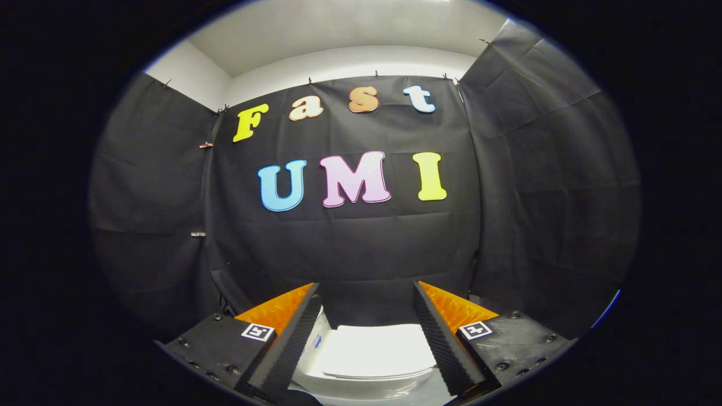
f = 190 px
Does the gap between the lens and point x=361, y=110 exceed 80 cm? Yes.
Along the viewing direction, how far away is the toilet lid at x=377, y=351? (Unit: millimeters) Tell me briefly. The toilet lid at x=377, y=351 is at a depth of 442 mm.
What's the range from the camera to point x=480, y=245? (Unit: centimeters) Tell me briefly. The distance between the lens and point x=480, y=245 is 89.3 cm.
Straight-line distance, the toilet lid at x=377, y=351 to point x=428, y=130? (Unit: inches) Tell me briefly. The distance separating the toilet lid at x=377, y=351 and point x=428, y=130 is roughly 49.7 in.
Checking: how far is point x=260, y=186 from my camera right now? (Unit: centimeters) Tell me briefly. Measured from the camera, point x=260, y=186 is 101.7 cm away.
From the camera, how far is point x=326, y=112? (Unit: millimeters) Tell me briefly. The distance between the lens and point x=326, y=112 is 1110 mm.
